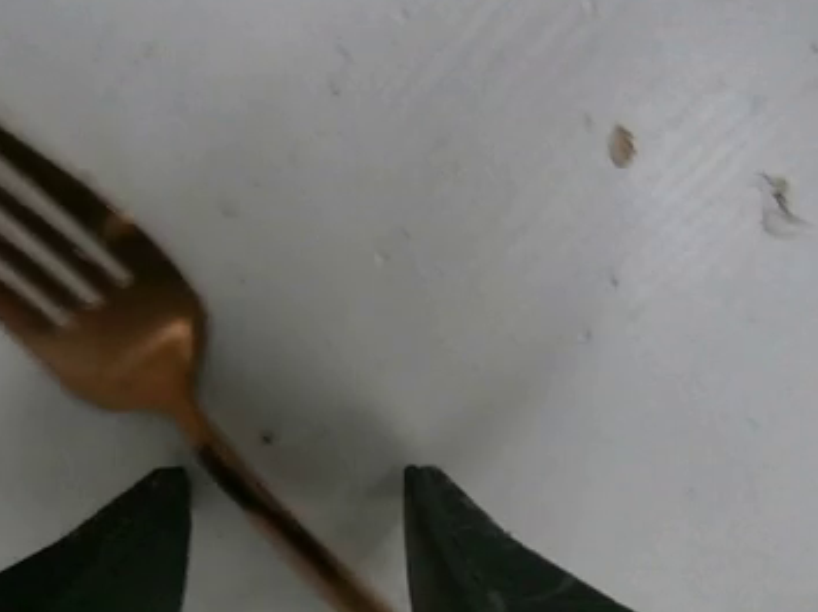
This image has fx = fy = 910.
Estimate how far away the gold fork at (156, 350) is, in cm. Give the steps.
Physical size ≈ 2.3 cm
Edges: (109, 407), (200, 300)
Size in the image = √((200 - 109)² + (407 - 300)²) = 140 px
Distance = focal length · physical size / size in the image = 910 · 2.3 / 140 = 14.9 cm
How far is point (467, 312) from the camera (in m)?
0.142
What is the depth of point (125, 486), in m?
0.151
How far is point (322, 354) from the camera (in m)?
0.144
